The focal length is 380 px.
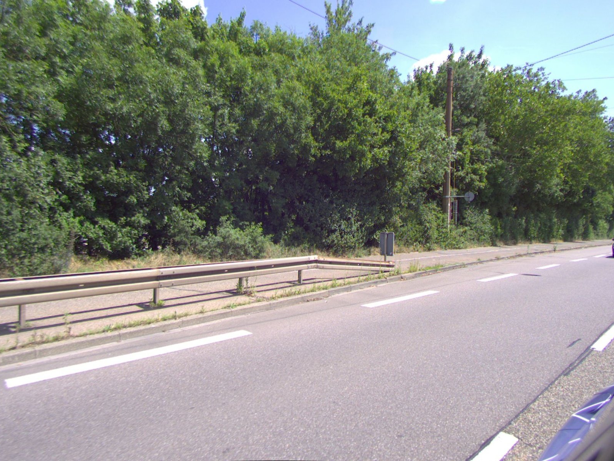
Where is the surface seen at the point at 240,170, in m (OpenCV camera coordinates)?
(-2.40, -2.08, 13.59)

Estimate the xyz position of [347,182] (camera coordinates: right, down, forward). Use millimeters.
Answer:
(1810, -2094, 17535)

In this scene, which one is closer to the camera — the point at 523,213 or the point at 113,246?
the point at 113,246

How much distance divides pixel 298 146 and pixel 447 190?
1519 cm

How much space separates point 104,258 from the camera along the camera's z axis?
9534 millimetres

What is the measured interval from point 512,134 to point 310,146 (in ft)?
81.7

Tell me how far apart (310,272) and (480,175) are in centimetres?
2101

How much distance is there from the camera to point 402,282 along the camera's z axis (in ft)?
37.0

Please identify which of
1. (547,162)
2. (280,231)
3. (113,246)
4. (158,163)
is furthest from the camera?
(547,162)

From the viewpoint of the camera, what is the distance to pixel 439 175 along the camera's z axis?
82.2ft

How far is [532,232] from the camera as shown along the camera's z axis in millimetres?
37981

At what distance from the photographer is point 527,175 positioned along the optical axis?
34.5 metres

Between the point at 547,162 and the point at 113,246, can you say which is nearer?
the point at 113,246

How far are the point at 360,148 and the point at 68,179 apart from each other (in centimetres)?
1008

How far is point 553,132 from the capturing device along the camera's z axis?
111ft

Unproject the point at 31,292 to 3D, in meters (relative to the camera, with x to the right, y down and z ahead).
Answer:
(-3.61, 0.78, 4.75)

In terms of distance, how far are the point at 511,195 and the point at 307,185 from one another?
23.6 meters

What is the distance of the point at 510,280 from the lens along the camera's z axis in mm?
11741

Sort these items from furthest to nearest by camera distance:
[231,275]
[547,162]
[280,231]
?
[547,162] > [280,231] > [231,275]

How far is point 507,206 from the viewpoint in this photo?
111 feet

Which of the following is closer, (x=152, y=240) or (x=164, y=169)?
(x=164, y=169)

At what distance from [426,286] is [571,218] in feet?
153

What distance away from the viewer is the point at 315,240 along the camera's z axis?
50.7 feet
